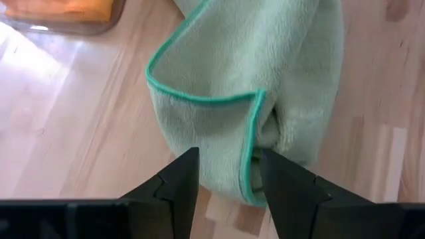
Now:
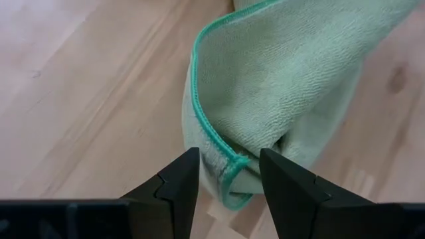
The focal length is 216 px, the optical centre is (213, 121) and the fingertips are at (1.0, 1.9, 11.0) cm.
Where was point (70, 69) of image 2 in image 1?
[63, 119]
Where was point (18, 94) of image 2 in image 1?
[32, 150]
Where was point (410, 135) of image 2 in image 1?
out of view
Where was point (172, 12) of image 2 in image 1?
[130, 43]
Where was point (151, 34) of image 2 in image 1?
[116, 68]
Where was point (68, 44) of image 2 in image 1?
[58, 100]
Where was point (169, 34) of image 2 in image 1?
[131, 61]
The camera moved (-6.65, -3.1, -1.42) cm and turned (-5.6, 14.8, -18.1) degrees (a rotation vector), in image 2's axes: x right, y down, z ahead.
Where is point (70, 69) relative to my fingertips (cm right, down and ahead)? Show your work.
In image 1: (63, 119)
Lens distortion: small
With the camera's turn undone = (63, 119) rotated by (5.6, -14.8, 18.1) degrees = (-29, 24)
Disparity in x = -29 - 70 = -99 px
Pixels from centre = -29 - 213 = -242 px
Depth = (focal length * move right - pixels from centre * move ahead) / disparity = (216 * (-6.65) - (-242) * (-1.42)) / (-99) = (-1436.4 - 343.64) / (-99) = -1780.04 / (-99) = 18.0 cm
Right of the camera ≈ -12.2 cm
Down from the camera ≈ -4.4 cm
From the fingertips = (right, down, depth) - fingertips = (-12.2, -4.4, 18.0) - (1.0, 1.9, 11.0) = (-13.2, -6.3, 7.0) cm
Between the fingers? no
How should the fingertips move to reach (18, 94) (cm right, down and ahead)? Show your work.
In image 1: (32, 150)
Lens distortion: small
With the camera's turn undone = (32, 150) rotated by (5.6, -14.8, 18.1) degrees = (-90, 47)
Disparity in x = -90 - 18 = -108 px
Pixels from centre = -90 - 213 = -303 px
Depth = (focal length * move right - pixels from centre * move ahead) / disparity = (216 * (-6.65) - (-303) * (-1.42)) / (-108) = (-1436.4 - 430.26) / (-108) = -1866.66 / (-108) = 17.3 cm
Right of the camera ≈ -15.9 cm
Down from the camera ≈ -2.2 cm
From the fingertips = (right, down, depth) - fingertips = (-15.9, -2.2, 17.3) - (1.0, 1.9, 11.0) = (-16.9, -4.1, 6.3) cm
Between the fingers? no
